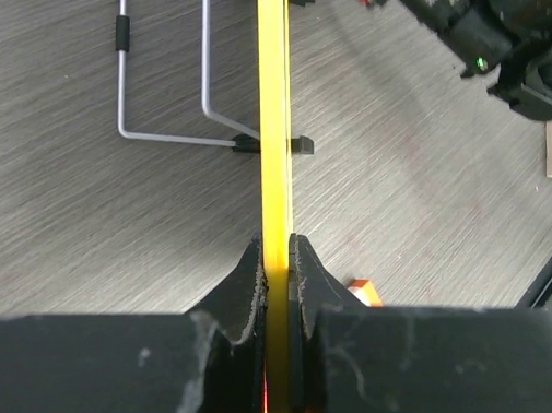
Compute the depth of point (338, 240) in camera coordinates. Use a full sentence. -> The estimated depth of point (338, 240) from the camera is 42.8 cm.
Estimate depth: point (491, 155). Use a full sentence. -> Measured from the camera, point (491, 155) is 55.0 cm away.
Estimate the distance from the camera to point (537, 25). Use a full sentence. -> The picture puts point (537, 25) at a depth of 30.3 cm.
Can you tell how far point (339, 138) is from the camera? Use a full sentence. -> Measured from the camera, point (339, 138) is 43.5 cm away.
Under 110 cm from the camera, point (532, 250)? (Y/N) -> Y
